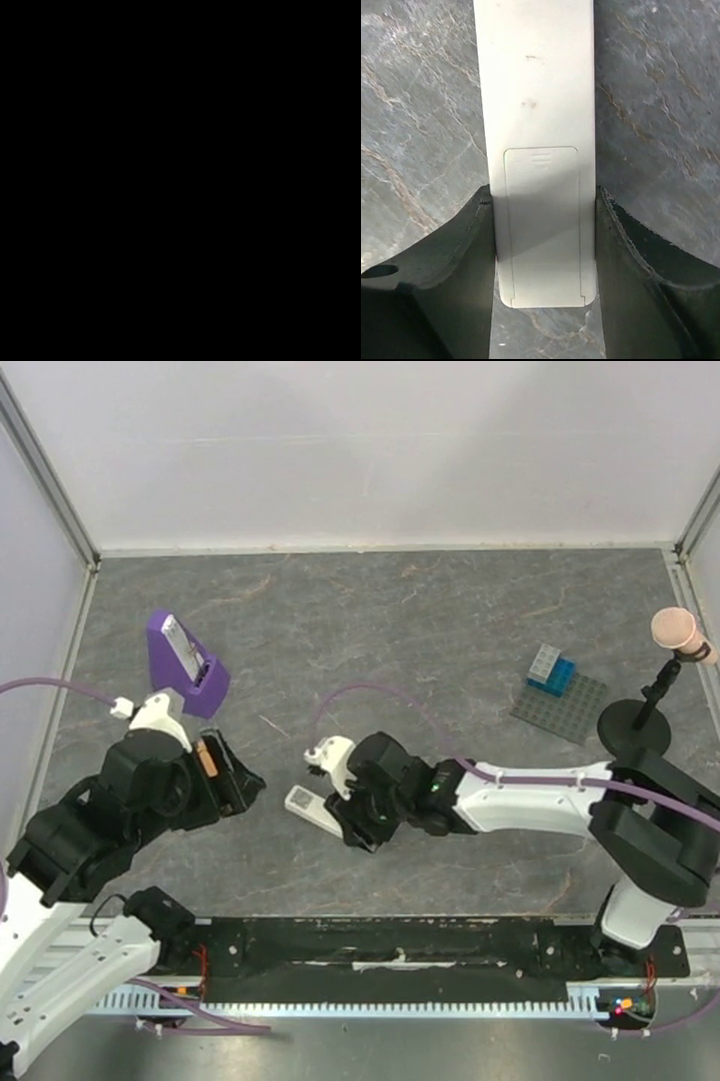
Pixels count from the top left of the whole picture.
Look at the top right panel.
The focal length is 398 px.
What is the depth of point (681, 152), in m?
0.151
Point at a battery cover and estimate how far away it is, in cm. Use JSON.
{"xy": [542, 204], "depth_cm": 13.4}
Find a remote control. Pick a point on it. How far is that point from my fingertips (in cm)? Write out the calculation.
Where the fingertips would meet: pixel (547, 195), depth ≈ 14.9 cm
Remote control: pixel (536, 93), depth ≈ 12.3 cm
Ahead = object depth − fingertip depth = 12.3 − 14.9 = -2.6 cm
Right of the fingertips ≈ -0.3 cm
Down from the fingertips ≈ -3.4 cm
Straight-line distance = √(ahead² + right² + down²) = √((-2.6)² + (-0.3)² + (-3.4)²) = 4.3 cm
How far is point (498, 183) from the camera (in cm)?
13.1
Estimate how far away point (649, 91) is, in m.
0.147
